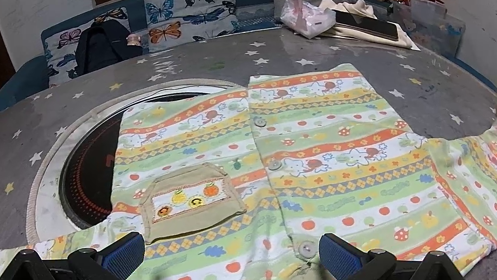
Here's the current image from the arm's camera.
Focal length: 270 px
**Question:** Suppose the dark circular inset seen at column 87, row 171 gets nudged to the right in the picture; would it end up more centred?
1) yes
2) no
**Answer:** 1

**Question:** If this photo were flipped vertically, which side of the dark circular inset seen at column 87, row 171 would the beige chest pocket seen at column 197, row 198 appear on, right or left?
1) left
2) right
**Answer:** 2

